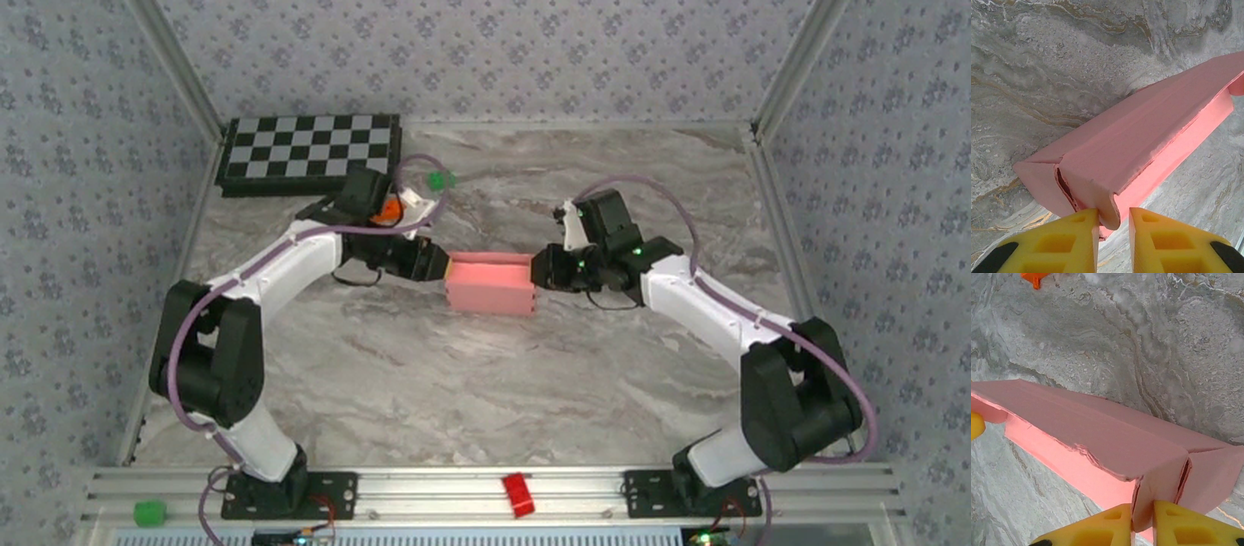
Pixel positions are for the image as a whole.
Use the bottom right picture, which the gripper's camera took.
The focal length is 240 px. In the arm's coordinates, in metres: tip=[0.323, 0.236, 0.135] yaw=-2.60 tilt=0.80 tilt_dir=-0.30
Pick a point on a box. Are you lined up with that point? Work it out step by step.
Box: pixel (1096, 433)
Where the gripper would land, going straight down: (1143, 513)
Error right in the image: about -0.020 m
Error up in the image: about 0.032 m
Image right, in the arm's axes = (cos(yaw), sin(yaw)) = (cos(-2.60), sin(-2.60)) = (-0.857, -0.516)
Image up, in the arm's axes = (-sin(yaw), cos(yaw)) = (0.516, -0.857)
Move = error right * image right + error up * image up = -0.020 * (-0.857, -0.516) + 0.032 * (0.516, -0.857) = (0.034, -0.017) m
New position = tip + move = (0.323, 0.236) + (0.034, -0.017) = (0.357, 0.219) m
Distance to move = sqrt(0.034^2 + (-0.017)^2) = 0.038 m
Lined up (within 0.02 m)? 0.038 >= 0.02, so no
